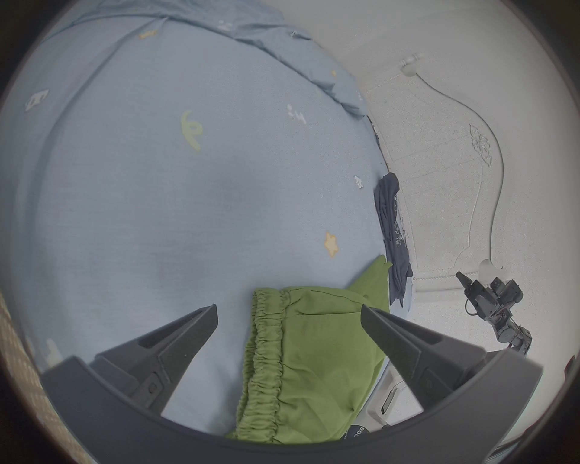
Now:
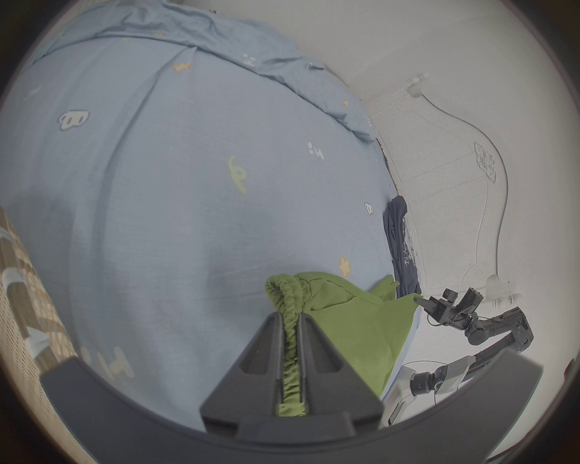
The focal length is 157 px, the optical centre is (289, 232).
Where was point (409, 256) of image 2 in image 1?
[400, 237]
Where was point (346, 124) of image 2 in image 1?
[334, 95]
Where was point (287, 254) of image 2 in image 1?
[253, 225]
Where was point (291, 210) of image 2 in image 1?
[261, 172]
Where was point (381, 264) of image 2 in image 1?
[373, 243]
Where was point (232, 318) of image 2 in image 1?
[175, 308]
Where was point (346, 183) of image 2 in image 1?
[333, 152]
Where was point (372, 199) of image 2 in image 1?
[362, 174]
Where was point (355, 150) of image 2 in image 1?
[344, 122]
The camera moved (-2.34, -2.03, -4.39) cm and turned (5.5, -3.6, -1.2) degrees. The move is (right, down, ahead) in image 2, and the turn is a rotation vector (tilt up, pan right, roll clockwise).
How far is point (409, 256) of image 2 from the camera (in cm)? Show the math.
Same point in image 1: (400, 237)
Lens distortion: too large to triangulate
Depth ≈ 61.1 cm
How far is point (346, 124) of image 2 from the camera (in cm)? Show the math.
Same point in image 1: (334, 95)
Lens distortion: too large to triangulate
Depth ≈ 50.5 cm
